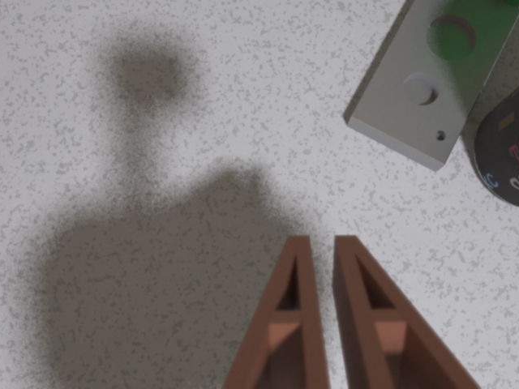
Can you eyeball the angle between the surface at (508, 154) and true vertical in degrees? around 0°
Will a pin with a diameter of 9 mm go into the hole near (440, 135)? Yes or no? no
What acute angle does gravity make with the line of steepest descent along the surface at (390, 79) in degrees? around 90°
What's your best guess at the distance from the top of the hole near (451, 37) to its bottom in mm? around 4 mm
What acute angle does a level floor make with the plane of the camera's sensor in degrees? around 11°
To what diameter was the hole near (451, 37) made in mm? around 23 mm
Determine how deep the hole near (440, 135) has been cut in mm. around 7 mm
